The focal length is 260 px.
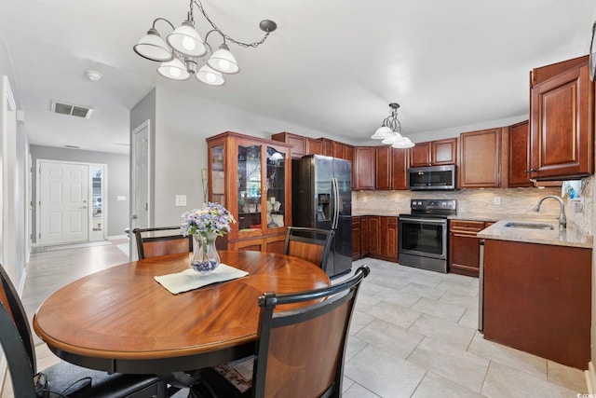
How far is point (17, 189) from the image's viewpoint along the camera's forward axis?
9.50 ft

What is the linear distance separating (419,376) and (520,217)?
3464 millimetres

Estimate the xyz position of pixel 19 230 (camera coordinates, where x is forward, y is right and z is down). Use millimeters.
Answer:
(3133, -3304, 375)

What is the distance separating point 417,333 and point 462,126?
371cm

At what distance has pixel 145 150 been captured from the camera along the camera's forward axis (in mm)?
3270

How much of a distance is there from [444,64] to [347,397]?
279cm

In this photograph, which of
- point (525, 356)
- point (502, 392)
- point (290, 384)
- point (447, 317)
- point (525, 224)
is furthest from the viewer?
point (525, 224)

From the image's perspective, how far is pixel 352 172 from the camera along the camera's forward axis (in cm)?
525

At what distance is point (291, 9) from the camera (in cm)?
175

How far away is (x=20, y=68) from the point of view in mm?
2510

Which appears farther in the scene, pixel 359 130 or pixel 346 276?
pixel 359 130

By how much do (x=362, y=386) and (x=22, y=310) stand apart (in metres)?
1.80

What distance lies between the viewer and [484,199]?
430 centimetres

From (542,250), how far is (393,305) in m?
1.44

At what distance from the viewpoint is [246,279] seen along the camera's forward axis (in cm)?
143

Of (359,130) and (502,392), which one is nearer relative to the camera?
(502,392)

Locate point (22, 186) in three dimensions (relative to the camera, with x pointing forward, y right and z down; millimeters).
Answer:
(3881, -4039, -178)

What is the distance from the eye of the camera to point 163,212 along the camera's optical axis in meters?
3.00

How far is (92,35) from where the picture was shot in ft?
6.59

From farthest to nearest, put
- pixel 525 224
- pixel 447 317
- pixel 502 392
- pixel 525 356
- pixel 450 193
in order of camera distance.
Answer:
pixel 450 193, pixel 525 224, pixel 447 317, pixel 525 356, pixel 502 392

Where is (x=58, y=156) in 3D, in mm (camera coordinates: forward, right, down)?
(6469, -5866, -1048)

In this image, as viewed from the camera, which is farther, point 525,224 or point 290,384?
point 525,224

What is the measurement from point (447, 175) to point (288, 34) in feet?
11.5
